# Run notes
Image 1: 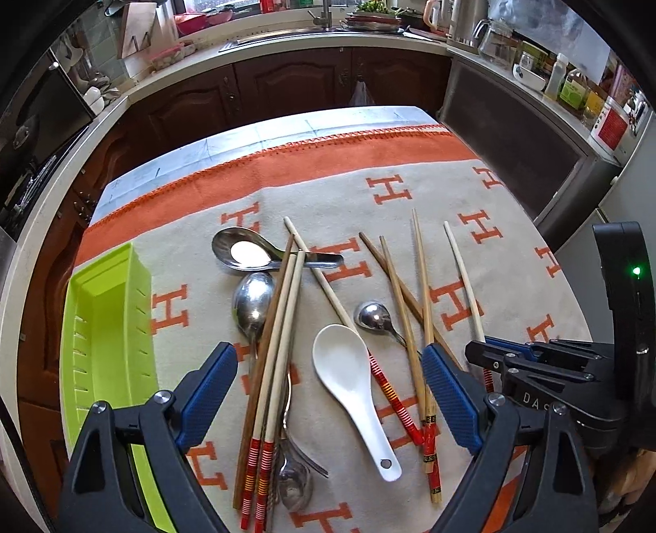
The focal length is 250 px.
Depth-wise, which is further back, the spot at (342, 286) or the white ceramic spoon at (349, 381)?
the spot at (342, 286)
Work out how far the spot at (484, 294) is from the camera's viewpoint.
8.2 inches
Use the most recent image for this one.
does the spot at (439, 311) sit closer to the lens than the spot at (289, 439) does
no
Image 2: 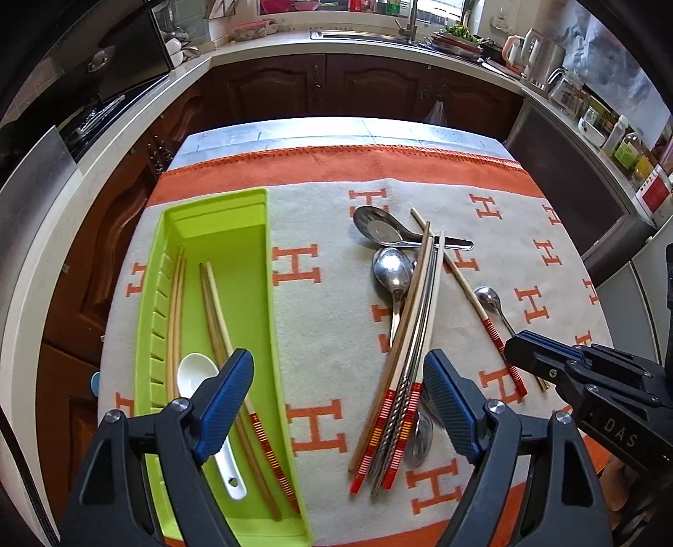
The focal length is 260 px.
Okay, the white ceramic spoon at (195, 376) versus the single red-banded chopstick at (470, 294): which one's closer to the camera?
the white ceramic spoon
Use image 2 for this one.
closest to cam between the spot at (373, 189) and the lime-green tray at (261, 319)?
the lime-green tray at (261, 319)
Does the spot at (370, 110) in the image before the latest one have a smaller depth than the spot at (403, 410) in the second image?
no
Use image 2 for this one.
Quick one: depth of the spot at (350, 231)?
10.6 inches
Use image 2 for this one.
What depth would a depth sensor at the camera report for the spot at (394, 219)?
10.4 inches
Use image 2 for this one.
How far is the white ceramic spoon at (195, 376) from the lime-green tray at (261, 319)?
3.0 inches
